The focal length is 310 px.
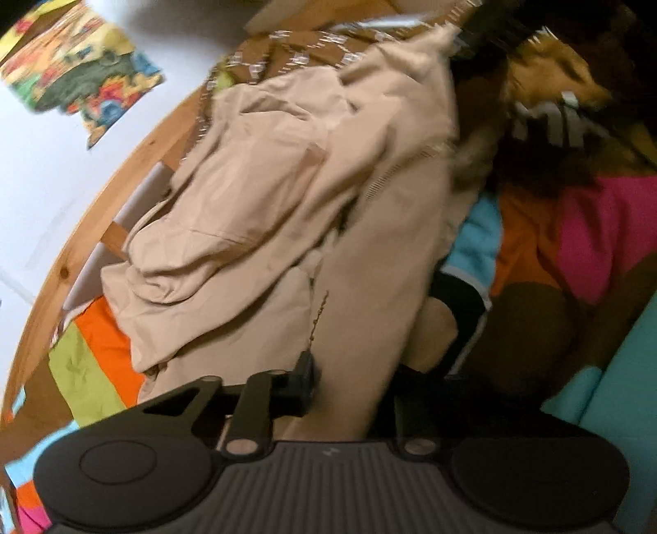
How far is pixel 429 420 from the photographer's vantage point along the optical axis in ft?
0.230

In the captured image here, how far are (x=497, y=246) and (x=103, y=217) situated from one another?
0.578m

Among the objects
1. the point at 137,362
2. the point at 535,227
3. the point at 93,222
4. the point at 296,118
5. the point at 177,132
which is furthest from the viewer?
the point at 177,132

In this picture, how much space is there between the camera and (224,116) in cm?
40.6

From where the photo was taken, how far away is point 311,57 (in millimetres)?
384

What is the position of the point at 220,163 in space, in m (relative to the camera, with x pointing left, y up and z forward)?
(0.140, 0.151, 0.337)

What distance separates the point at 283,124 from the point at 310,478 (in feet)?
1.143

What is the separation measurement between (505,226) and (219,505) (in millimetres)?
194

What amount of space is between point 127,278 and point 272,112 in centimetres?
29.4

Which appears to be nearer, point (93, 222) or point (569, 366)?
point (569, 366)

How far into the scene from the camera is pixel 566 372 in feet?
0.291

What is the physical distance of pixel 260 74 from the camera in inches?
16.56

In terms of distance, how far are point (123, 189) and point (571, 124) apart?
0.626 metres

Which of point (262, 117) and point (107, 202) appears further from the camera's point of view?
point (107, 202)

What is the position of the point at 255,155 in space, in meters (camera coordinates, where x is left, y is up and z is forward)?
(0.082, 0.136, 0.291)

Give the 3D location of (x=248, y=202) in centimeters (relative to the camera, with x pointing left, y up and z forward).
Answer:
(8.3, 8.1, 28.2)

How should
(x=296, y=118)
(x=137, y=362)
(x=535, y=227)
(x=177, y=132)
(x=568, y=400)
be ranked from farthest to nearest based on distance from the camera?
(x=177, y=132)
(x=296, y=118)
(x=137, y=362)
(x=535, y=227)
(x=568, y=400)

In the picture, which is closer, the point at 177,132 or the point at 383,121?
the point at 383,121

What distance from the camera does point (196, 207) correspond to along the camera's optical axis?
311 millimetres

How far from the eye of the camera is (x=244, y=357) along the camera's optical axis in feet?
0.703

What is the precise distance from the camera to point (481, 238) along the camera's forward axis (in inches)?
6.60

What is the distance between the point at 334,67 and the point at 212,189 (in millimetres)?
262

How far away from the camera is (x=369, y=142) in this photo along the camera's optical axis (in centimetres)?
27.3
